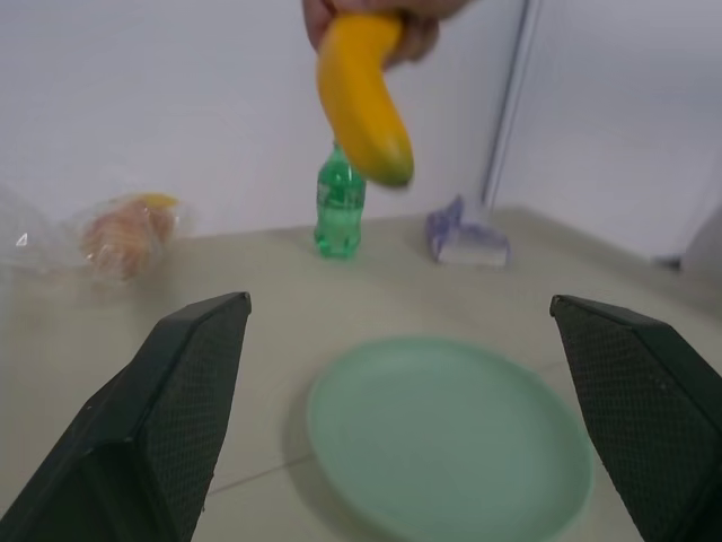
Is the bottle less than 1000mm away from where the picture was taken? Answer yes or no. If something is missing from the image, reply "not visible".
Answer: yes
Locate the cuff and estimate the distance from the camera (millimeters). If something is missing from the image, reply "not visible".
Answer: not visible
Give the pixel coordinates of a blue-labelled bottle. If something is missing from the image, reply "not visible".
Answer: not visible
